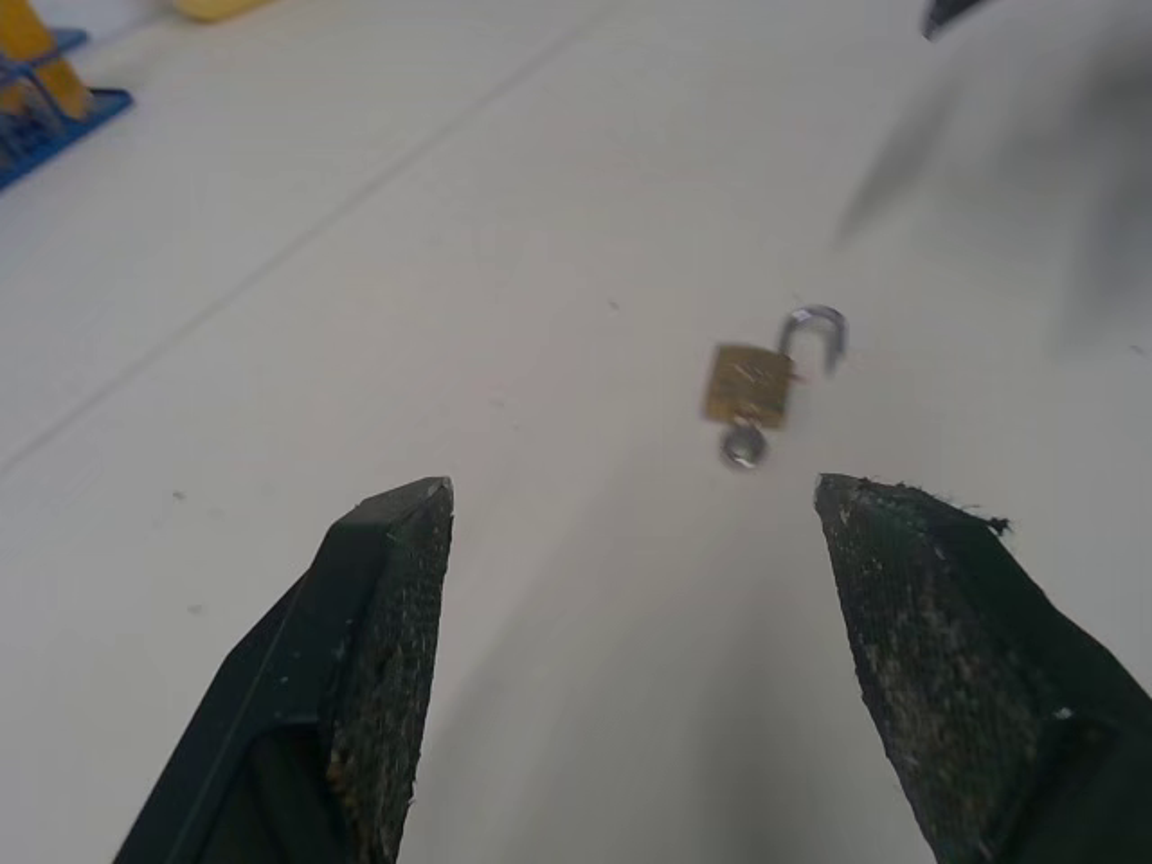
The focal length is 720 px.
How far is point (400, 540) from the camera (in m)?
0.08
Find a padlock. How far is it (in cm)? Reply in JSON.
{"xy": [749, 384], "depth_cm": 22.2}
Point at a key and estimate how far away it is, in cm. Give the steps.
Pixel: (742, 447)
Opposite edges: (720, 448), (765, 448)
Size in the image = 765 - 720 = 45 px
Physical size ≈ 1.3 cm
Distance from the camera = focal length * physical size / size in the image = 720 * 1.3 / 45 = 20.8 cm
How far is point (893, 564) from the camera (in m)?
0.08
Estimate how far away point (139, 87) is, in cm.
51.1
